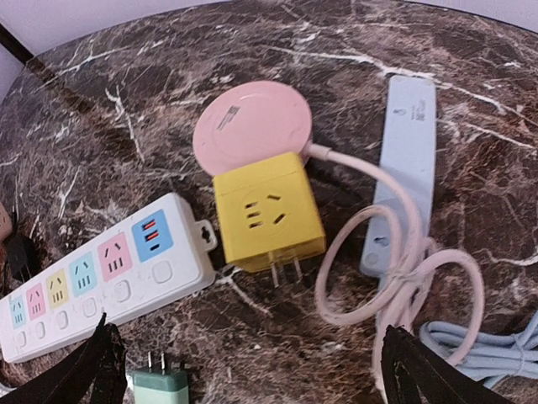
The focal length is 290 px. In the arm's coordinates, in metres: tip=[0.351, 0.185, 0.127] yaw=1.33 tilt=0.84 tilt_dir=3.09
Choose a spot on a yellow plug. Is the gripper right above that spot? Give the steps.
Yellow plug: pixel (271, 226)
Spot straight below the gripper: (295, 329)
Offset right in the image ~ -0.005 m
Offset up in the image ~ 0.063 m
Image right, in the arm's axes = (cos(yaw), sin(yaw)) = (cos(1.33), sin(1.33)) = (0.238, 0.971)
Image up, in the arm's axes = (-sin(yaw), cos(yaw)) = (-0.971, 0.238)
Move = offset right * image right + offset up * image up = -0.005 * (0.238, 0.971) + 0.063 * (-0.971, 0.238) = (-0.062, 0.010) m
Target = tip + move = (0.351, 0.185) + (-0.062, 0.010) = (0.289, 0.195) m
Length of the move = sqrt((-0.062)**2 + 0.010**2) = 0.063 m
Lined up (within 0.02 m)? 0.063 >= 0.02, so no
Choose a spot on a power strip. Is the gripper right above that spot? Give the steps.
Power strip: pixel (148, 261)
Spot straight below the gripper: (295, 329)
Offset right in the image ~ -0.108 m
Offset up in the image ~ 0.050 m
Image right, in the arm's axes = (cos(yaw), sin(yaw)) = (cos(1.33), sin(1.33)) = (0.238, 0.971)
Image up, in the arm's axes = (-sin(yaw), cos(yaw)) = (-0.971, 0.238)
Move = offset right * image right + offset up * image up = -0.108 * (0.238, 0.971) + 0.050 * (-0.971, 0.238) = (-0.074, -0.093) m
Target = tip + move = (0.351, 0.185) + (-0.074, -0.093) = (0.277, 0.092) m
Length of the move = sqrt((-0.074)**2 + (-0.093)**2) = 0.119 m
Lined up (within 0.02 m)? 0.119 >= 0.02, so no
